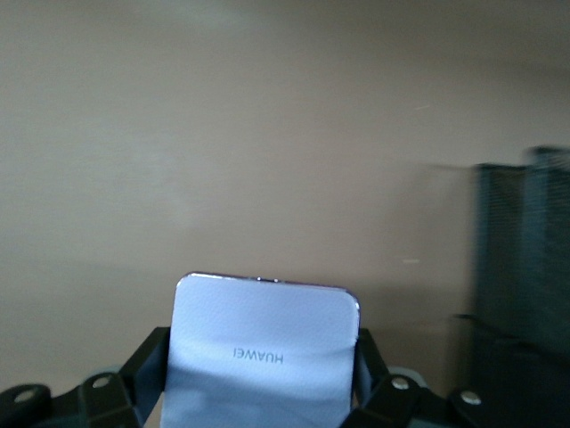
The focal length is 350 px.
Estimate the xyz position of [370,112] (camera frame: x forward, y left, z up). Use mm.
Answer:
(306, -74, 91)

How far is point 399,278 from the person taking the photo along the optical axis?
11.80 inches

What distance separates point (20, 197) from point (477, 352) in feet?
1.31

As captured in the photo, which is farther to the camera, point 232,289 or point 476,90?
point 476,90

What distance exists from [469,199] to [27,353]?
39.7 centimetres

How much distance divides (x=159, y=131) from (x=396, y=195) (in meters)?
0.21

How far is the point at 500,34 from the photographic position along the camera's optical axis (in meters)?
0.32

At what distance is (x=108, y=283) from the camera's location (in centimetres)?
28.5

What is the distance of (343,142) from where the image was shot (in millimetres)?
303

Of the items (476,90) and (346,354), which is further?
(476,90)

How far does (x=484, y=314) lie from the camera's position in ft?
0.91

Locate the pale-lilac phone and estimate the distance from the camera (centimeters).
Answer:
(262, 348), 13.6 centimeters

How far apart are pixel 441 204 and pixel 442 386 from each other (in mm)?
159

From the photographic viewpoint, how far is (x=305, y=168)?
29.9 cm

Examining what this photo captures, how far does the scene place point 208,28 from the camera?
0.30 m

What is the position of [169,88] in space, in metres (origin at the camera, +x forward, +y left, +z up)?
(0.295, 0.101, 0.109)

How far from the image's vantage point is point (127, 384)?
0.12 metres
